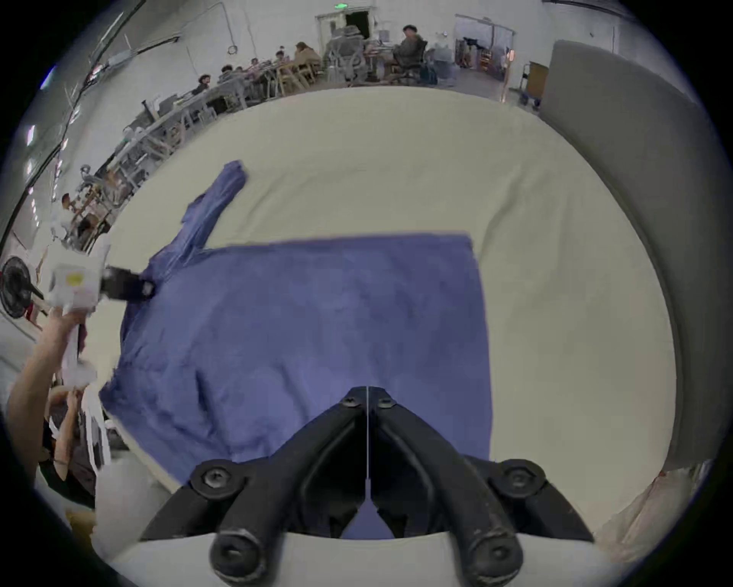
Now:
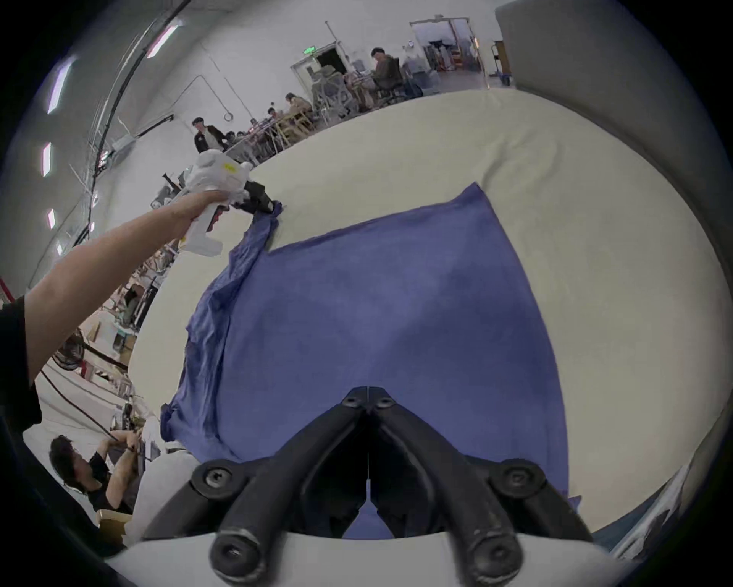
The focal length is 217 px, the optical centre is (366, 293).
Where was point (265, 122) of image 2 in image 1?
[267, 63]
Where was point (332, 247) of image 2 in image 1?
[299, 257]
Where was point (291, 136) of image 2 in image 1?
[288, 85]
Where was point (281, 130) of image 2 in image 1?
[281, 76]
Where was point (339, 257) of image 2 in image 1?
[306, 276]
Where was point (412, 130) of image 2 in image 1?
[421, 127]
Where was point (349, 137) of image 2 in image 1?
[350, 109]
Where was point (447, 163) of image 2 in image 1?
[452, 186]
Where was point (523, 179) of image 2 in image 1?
[528, 237]
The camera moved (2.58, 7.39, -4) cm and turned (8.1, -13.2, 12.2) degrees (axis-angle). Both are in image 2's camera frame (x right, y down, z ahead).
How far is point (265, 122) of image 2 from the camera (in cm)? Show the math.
In image 1: (267, 63)
Lens distortion: too large to triangulate
Depth by eye ~ 363.2 cm
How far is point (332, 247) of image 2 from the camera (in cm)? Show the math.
In image 1: (299, 257)
Lens distortion: small
Corrected for the turn = (299, 257) rotated by (-8.1, 13.2, -12.2) degrees = (349, 298)
Disparity in y = 298 - 247 = 51 px
Pixels from centre = 298 - 293 = 5 px
Depth = (focal length * move down - pixels from centre * move ahead) / disparity = (217 * 7.39 - 5 * (-4)) / 51 = (1603.63 - (-20)) / 51 = 1623.63 / 51 = 31.8 cm
